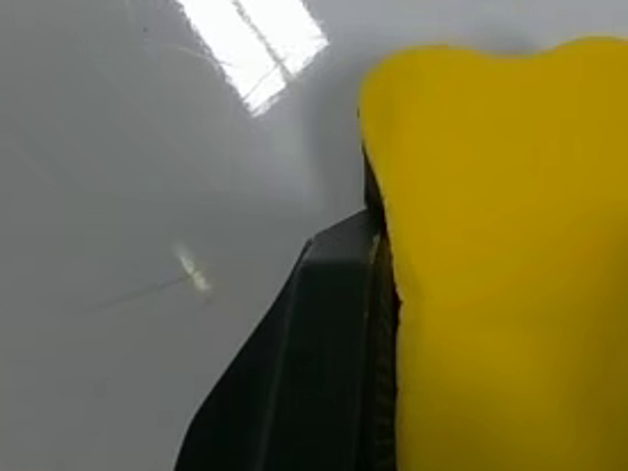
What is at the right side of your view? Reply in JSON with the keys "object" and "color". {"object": "smooth object with a wavy top edge", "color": "yellow"}
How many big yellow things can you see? Just one
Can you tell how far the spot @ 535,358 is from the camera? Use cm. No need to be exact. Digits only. 8
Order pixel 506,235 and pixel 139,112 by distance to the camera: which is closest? pixel 506,235
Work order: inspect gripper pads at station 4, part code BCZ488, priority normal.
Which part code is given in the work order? BCZ488
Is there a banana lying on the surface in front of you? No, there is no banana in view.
